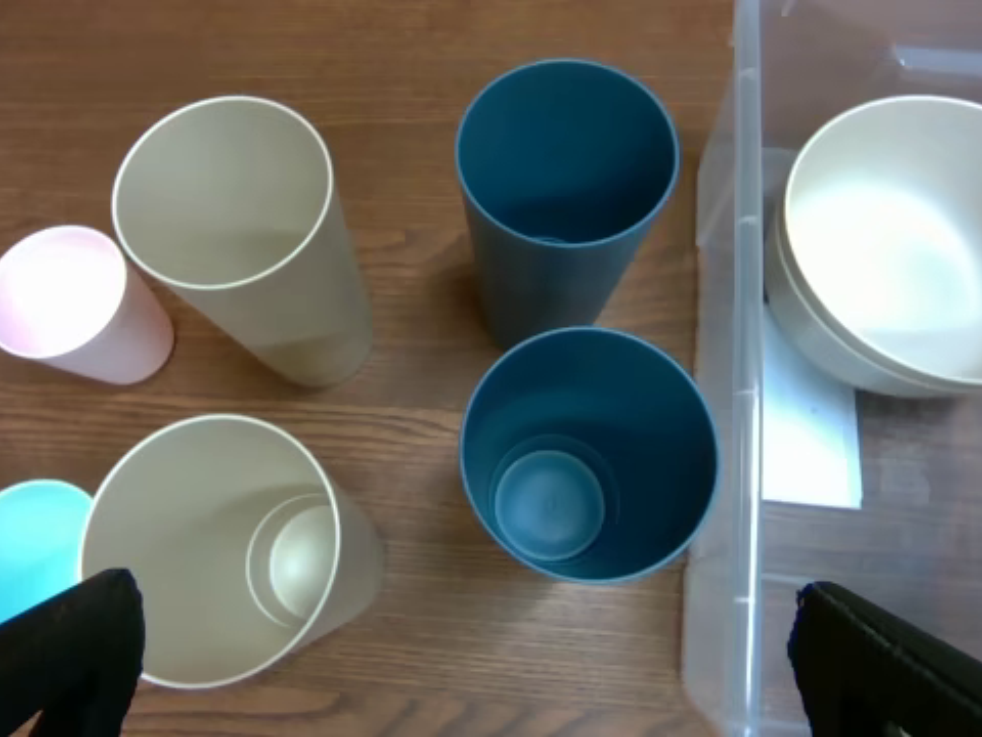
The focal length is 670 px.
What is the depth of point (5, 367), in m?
0.42
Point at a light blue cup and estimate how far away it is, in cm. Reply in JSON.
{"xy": [13, 561], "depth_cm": 33.7}
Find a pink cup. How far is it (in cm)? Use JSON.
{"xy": [72, 314], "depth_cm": 36.6}
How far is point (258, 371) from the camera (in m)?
0.42
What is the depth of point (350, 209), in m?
0.45
